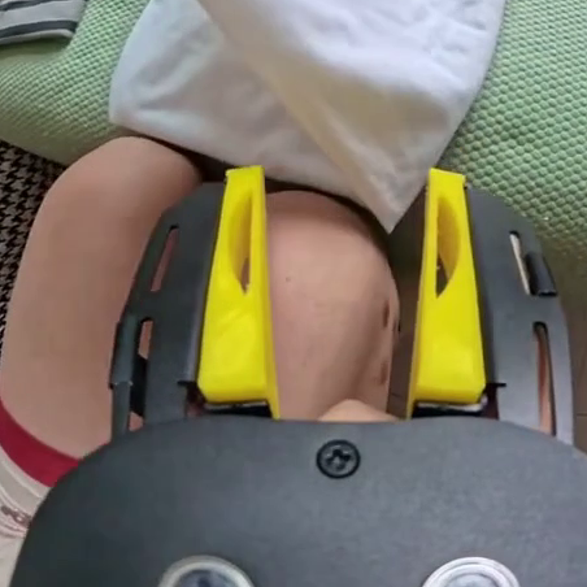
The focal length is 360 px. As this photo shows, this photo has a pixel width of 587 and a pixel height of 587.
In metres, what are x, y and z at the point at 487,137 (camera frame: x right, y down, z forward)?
(0.117, -0.089, 0.183)

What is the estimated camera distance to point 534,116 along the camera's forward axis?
17.2 centimetres

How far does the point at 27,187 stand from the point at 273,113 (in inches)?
13.09

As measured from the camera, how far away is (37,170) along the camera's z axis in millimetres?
353

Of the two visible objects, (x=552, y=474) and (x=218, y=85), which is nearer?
(x=552, y=474)

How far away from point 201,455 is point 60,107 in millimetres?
344

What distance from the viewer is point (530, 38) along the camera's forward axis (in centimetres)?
16.4

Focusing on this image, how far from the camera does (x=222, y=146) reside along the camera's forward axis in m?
0.216

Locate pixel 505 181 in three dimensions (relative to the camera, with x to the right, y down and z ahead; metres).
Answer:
(0.129, -0.063, 0.189)

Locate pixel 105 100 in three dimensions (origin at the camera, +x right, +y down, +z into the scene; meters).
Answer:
(-0.163, -0.146, 0.254)

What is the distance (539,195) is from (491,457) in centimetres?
20.0

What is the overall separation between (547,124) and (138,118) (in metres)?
0.280

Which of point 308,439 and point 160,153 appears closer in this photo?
point 308,439

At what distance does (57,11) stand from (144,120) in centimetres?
18.1

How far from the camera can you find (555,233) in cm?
19.3

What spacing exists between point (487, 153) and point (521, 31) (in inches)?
3.78

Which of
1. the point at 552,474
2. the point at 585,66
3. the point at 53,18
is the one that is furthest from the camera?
the point at 53,18

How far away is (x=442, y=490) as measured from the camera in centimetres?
4.9

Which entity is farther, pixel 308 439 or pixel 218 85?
pixel 218 85

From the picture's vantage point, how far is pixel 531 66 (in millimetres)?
166

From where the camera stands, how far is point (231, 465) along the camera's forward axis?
0.055 meters

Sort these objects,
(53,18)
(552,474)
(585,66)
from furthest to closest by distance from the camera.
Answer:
1. (53,18)
2. (585,66)
3. (552,474)

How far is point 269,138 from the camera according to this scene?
204 mm
